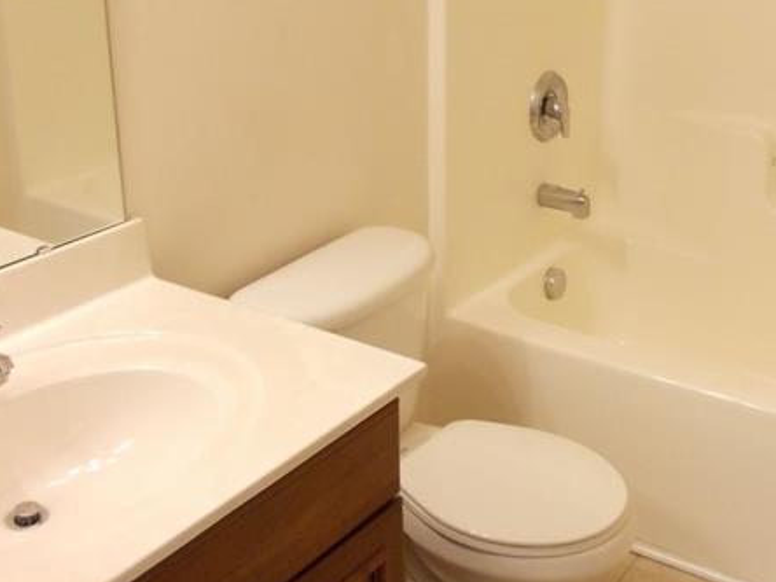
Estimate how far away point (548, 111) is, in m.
2.752
